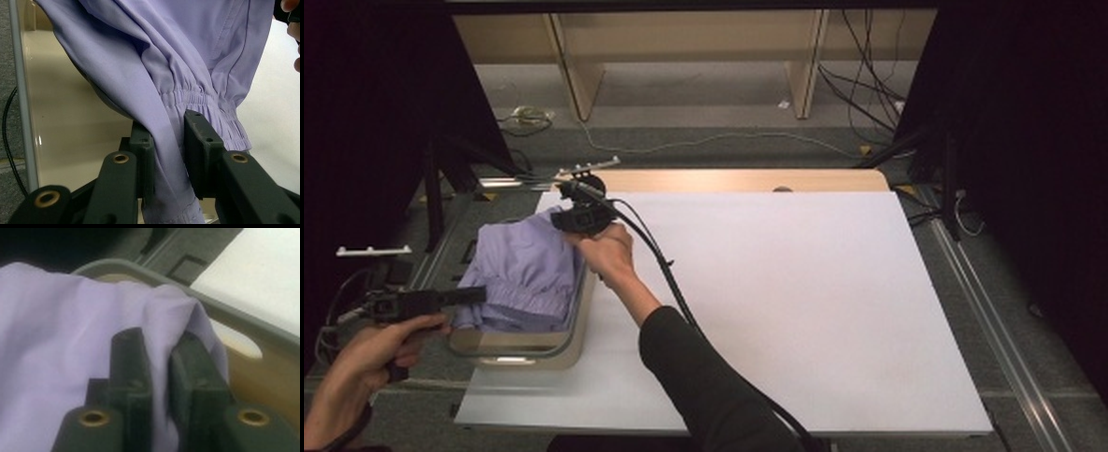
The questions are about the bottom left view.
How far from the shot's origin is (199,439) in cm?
8.0

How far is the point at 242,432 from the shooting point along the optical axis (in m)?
0.07

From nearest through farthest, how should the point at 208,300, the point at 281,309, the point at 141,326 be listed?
the point at 141,326 < the point at 208,300 < the point at 281,309

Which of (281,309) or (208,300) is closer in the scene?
(208,300)

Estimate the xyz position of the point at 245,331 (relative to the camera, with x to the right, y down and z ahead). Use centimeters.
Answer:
(5.1, -0.5, 20.5)

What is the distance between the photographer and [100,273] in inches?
10.59

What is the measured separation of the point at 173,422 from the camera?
0.09 m

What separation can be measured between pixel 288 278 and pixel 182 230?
1.16 metres

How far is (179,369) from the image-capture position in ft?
0.29

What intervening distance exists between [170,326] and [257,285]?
23.7 centimetres

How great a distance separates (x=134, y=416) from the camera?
0.254 feet

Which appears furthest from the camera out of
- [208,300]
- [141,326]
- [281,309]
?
[281,309]

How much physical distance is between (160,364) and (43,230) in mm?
1109

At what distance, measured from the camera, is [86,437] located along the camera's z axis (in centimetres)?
6.7

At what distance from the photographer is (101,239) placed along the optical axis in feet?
4.36

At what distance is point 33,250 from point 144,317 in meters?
1.09

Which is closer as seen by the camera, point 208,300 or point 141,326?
point 141,326

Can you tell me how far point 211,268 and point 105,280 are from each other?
12.0 cm

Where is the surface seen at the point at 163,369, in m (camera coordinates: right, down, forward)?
(0.003, 0.007, 0.097)

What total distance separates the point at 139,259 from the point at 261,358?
120.1 cm

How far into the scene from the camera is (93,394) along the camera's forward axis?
3.37 inches

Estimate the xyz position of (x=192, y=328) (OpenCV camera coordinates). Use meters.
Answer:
(0.012, -0.004, 0.109)
